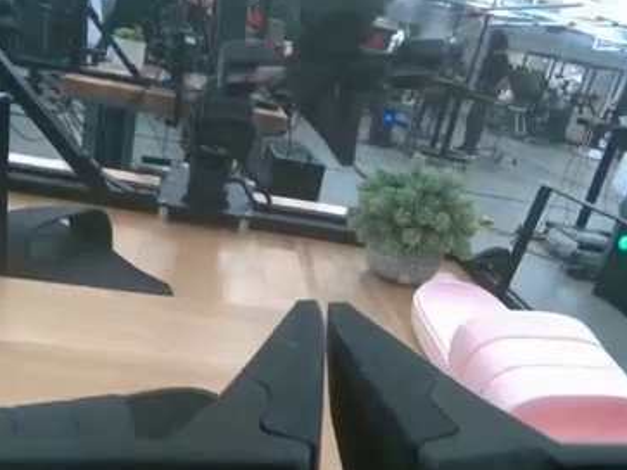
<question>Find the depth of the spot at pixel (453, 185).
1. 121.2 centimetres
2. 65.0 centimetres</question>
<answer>2. 65.0 centimetres</answer>
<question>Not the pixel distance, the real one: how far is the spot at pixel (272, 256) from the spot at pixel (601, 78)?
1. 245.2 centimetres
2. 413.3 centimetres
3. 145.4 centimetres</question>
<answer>2. 413.3 centimetres</answer>
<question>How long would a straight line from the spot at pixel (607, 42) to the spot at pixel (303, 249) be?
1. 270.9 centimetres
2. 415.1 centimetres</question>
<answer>2. 415.1 centimetres</answer>
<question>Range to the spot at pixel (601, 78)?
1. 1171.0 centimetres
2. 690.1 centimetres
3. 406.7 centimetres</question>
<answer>3. 406.7 centimetres</answer>
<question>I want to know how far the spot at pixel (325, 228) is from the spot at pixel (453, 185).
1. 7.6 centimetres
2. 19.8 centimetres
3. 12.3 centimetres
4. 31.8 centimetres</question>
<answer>2. 19.8 centimetres</answer>
